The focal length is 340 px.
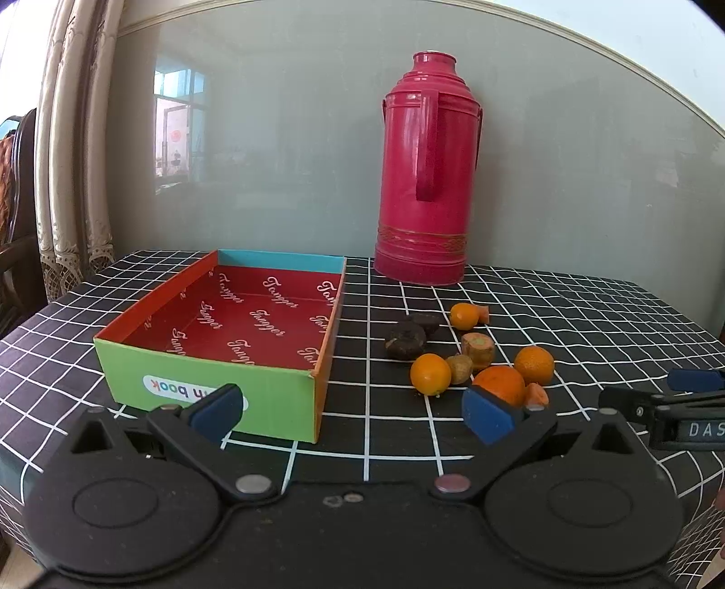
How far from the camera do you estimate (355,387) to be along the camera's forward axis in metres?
0.26

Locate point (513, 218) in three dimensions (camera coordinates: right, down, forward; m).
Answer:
(0.303, -0.170, 0.588)

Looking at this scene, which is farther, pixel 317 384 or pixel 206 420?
pixel 317 384

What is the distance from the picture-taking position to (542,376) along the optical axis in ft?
0.83

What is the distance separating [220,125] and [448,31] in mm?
468

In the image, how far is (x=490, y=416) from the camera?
0.346 feet

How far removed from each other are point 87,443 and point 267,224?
0.59 metres

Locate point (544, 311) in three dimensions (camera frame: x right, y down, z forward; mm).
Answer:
(267, 6, 426)

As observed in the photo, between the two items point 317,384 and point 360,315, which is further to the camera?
point 360,315

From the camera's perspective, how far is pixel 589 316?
1.378 feet

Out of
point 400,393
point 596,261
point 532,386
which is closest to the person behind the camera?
point 532,386

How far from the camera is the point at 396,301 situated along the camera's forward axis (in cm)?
42.8

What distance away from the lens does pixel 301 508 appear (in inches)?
2.09

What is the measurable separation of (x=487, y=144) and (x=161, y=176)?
25.20 inches

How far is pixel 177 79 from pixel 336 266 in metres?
0.54

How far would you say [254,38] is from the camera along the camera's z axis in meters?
0.47

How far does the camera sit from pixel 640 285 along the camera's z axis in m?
0.62

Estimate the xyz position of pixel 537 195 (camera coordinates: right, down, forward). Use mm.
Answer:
(354, -218, 568)

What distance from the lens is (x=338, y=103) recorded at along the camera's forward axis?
0.52 m

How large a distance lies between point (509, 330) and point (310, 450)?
0.28 m

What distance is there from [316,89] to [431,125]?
27.1 cm

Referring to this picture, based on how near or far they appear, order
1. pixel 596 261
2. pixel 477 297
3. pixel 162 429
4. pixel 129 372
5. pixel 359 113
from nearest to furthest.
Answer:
1. pixel 162 429
2. pixel 129 372
3. pixel 477 297
4. pixel 359 113
5. pixel 596 261

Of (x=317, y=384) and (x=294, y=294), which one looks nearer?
(x=317, y=384)
